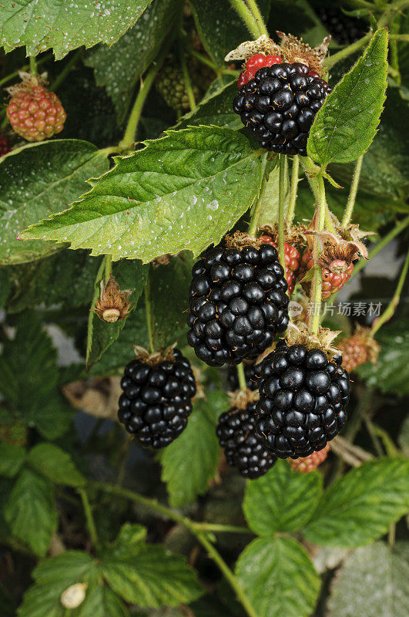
Give me the width of the ripe blackberry at [236, 304], please. I need it in inches.
Answer: 1 inch
Give me the width of the green leaf at [163, 198], please. I need it in inches.
Answer: 1 inch
Longest visible extent of the green leaf at [163, 198], in inches?
Answer: 2 inches
